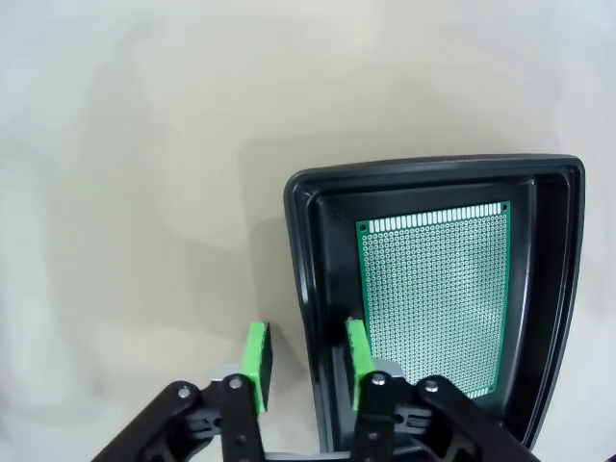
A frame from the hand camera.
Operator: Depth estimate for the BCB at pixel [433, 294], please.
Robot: 0.164 m
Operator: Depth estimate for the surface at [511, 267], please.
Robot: 0.162 m
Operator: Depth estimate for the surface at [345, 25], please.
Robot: 0.134 m
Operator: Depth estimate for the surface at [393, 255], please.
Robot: 0.159 m
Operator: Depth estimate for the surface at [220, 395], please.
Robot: 0.103 m
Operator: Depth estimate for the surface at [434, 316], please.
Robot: 0.167 m
